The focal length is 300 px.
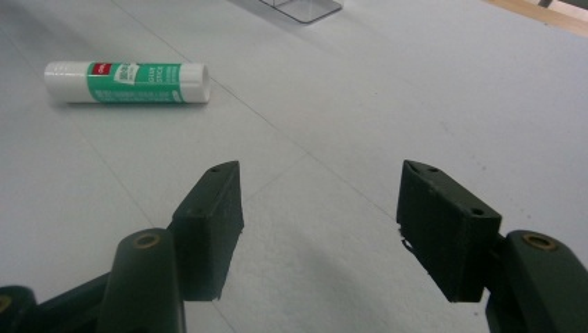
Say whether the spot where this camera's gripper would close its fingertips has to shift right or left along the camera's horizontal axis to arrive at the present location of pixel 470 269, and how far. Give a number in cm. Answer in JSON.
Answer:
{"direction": "right", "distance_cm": 3.3}

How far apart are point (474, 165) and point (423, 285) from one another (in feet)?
0.291

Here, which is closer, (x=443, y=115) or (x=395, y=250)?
(x=395, y=250)

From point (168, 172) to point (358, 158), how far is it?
0.365 ft

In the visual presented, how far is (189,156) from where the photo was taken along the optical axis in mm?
178

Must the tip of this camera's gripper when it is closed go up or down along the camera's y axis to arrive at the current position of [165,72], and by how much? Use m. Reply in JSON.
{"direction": "up", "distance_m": 0.067}

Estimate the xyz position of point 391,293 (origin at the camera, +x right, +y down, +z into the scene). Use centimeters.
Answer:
(4.5, 5.7, 13.6)

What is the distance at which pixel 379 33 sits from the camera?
10.79 inches

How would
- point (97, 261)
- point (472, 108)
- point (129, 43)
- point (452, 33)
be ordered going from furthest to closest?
1. point (452, 33)
2. point (129, 43)
3. point (472, 108)
4. point (97, 261)

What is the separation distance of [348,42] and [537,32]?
19.2 cm

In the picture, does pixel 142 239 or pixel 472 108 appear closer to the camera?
pixel 142 239

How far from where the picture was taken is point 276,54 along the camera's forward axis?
0.808ft

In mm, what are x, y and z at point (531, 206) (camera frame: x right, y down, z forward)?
(135, 22, 168)

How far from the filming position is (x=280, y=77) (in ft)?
0.750

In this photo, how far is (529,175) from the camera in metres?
0.182

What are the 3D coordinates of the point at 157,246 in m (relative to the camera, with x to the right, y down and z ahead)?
(-0.029, 0.017, 0.064)

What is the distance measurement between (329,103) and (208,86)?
84 millimetres

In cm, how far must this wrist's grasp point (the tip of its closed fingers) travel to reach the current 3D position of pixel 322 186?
5.8

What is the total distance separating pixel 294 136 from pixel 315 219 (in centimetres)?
5.9

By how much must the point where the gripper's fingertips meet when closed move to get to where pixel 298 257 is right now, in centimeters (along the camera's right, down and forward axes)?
(-0.6, 3.5, 3.2)

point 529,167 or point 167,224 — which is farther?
point 529,167

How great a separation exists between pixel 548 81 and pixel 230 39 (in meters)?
0.263

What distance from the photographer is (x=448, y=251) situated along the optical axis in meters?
0.075

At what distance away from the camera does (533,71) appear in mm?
250

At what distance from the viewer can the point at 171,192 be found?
0.163 metres

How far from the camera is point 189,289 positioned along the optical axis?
2.89 inches

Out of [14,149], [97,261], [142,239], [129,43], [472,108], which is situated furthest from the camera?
[129,43]
